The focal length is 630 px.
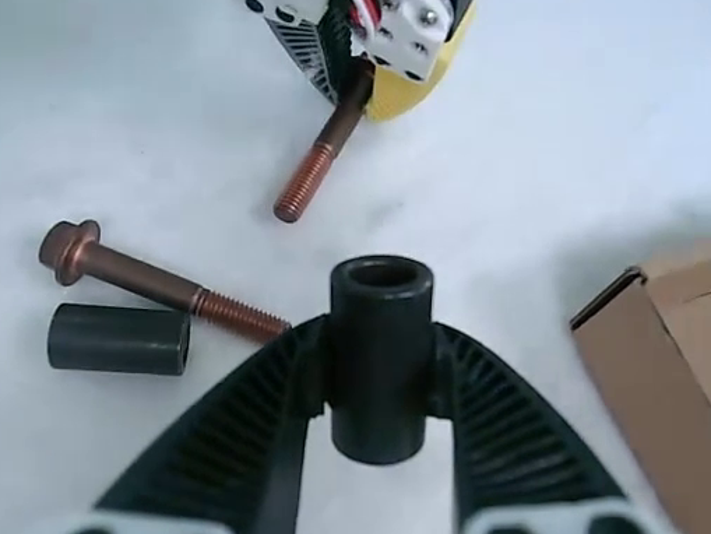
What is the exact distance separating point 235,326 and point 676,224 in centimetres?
19.4

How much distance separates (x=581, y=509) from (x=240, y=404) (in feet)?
0.182

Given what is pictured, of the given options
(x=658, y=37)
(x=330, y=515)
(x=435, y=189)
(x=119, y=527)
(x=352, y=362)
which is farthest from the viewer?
(x=658, y=37)

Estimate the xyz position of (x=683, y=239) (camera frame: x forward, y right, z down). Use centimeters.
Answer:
(26.0, 13.9, -1.1)

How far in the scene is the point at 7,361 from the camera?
0.177 meters

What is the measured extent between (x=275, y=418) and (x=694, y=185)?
0.253m

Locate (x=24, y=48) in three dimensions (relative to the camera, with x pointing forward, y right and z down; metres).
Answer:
(0.232, -0.119, -0.079)

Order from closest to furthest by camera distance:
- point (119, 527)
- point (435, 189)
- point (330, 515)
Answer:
point (119, 527) → point (330, 515) → point (435, 189)

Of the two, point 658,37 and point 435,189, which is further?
point 658,37

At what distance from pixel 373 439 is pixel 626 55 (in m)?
0.281

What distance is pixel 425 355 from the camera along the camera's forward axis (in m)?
0.124

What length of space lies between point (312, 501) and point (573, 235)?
0.472 ft

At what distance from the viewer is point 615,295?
189 mm

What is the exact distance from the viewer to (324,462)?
0.181 m

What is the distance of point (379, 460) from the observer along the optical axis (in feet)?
0.423

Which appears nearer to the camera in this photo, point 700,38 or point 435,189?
point 435,189

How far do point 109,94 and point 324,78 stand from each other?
0.255 feet

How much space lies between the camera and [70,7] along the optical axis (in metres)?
0.248

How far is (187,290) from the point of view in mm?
181

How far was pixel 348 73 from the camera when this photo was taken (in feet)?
0.740

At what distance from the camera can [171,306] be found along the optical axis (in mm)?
183

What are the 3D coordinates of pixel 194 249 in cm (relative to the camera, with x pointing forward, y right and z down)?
(20.6, -5.1, -0.6)

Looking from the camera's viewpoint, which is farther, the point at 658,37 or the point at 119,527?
the point at 658,37
